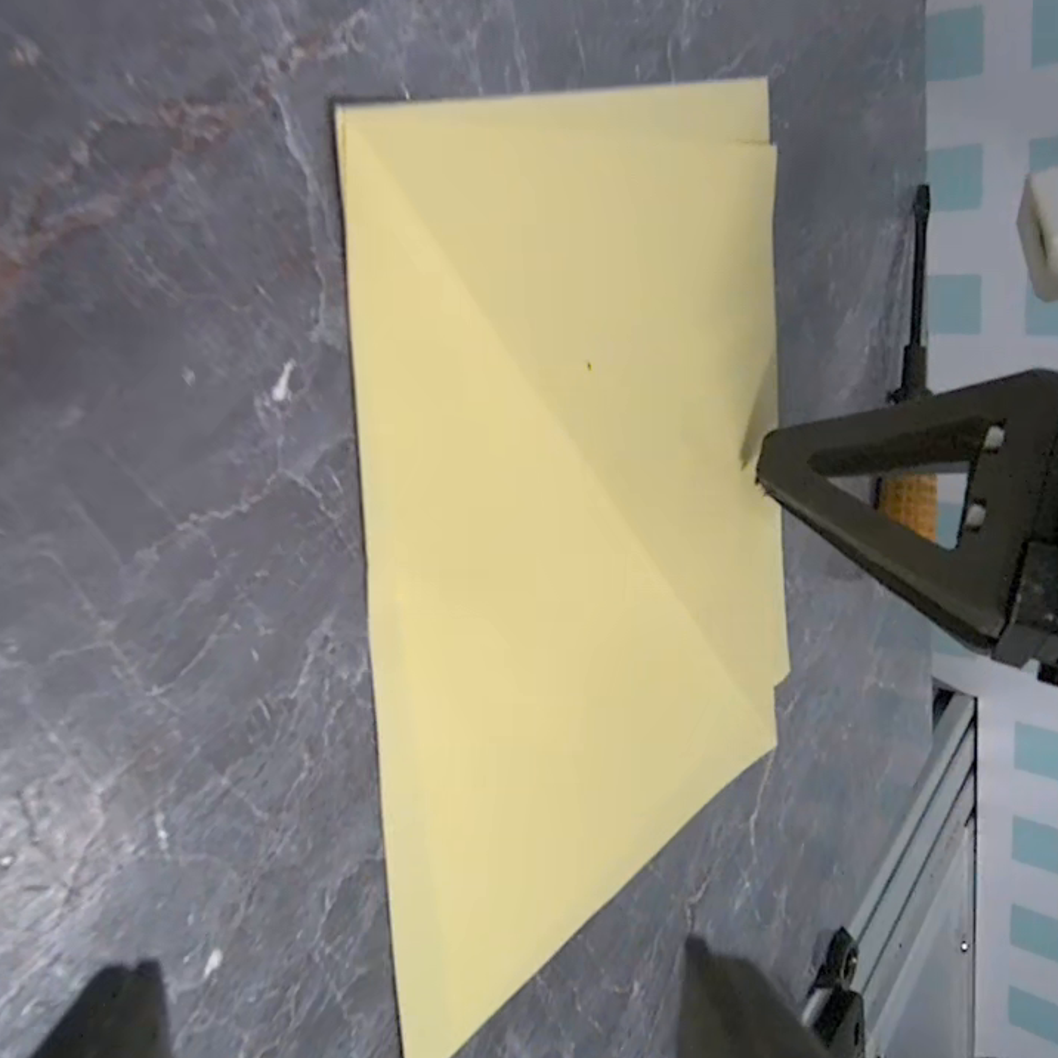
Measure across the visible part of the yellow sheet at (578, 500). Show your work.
Actual size ≈ 19.7 cm
Edges: (552, 96), (605, 899)
Size in the image = √((605 - 552)² + (899 - 96)²) = 805 px
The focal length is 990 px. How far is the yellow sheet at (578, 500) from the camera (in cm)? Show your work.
Distance from the camera = focal length × actual size / size in the image = 990 × 19.7 / 805 = 24.2 cm
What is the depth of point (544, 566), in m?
0.238
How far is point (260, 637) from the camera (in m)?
0.174
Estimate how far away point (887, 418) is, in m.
0.307
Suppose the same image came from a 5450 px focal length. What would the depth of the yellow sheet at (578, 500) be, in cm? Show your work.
Distance from the camera = focal length × actual size / size in the image = 5450 × 19.7 / 805 = 133.4 cm
